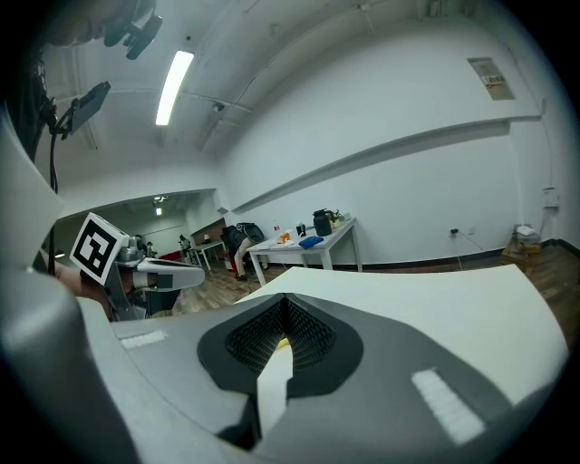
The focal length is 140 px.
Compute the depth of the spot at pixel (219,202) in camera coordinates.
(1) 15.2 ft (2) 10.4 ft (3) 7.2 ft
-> 2
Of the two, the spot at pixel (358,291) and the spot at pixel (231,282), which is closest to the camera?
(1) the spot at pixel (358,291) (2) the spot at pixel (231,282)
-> 1
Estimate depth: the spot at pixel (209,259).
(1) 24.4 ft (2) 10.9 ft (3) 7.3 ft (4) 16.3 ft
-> 4
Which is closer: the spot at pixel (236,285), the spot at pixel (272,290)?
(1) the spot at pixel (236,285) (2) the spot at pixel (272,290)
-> 2
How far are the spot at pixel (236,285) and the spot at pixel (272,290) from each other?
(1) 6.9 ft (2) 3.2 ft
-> 1
